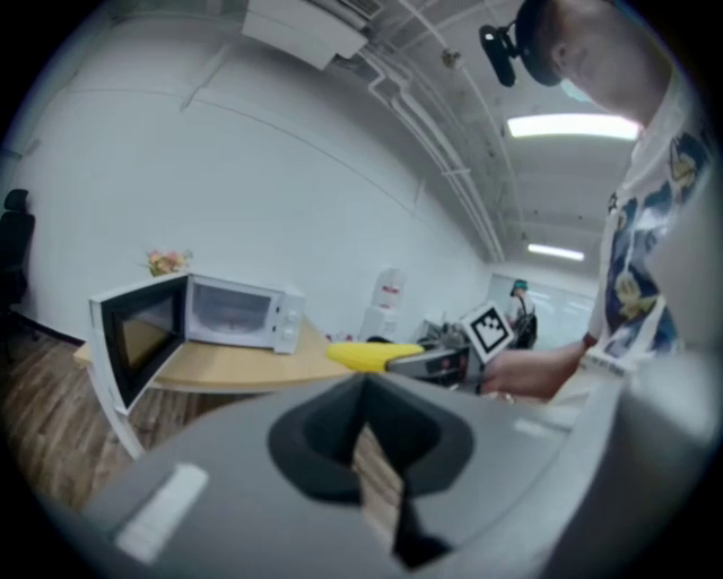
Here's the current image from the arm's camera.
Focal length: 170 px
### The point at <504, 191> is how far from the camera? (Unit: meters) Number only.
2.59

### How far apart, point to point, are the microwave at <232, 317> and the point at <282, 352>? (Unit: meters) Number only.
0.31

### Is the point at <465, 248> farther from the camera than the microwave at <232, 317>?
Yes.

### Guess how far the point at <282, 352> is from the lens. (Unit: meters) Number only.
0.61

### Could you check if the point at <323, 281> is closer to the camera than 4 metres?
Yes.

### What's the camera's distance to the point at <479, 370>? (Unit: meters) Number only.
0.19

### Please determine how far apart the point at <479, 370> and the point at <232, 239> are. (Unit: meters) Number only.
1.49

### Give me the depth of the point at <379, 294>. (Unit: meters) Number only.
1.89

